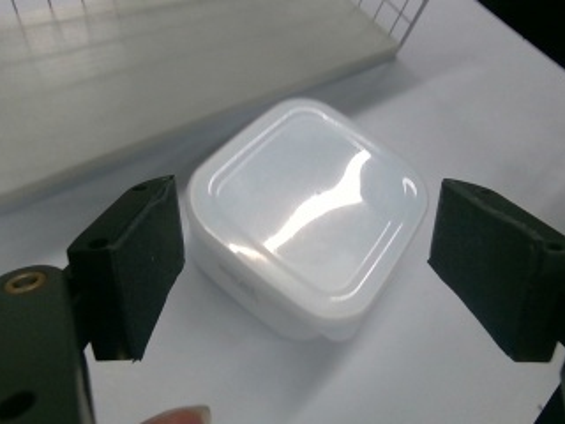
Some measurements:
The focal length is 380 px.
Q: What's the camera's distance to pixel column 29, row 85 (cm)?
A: Maybe 26.2 cm.
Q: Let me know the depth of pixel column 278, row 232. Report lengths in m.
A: Approximately 0.194 m.
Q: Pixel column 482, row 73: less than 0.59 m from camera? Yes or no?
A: Yes.
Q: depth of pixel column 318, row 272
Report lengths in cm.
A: Roughly 18.7 cm.
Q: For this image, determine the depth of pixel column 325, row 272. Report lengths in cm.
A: Maybe 18.8 cm.
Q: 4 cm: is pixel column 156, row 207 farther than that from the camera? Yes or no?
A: Yes.
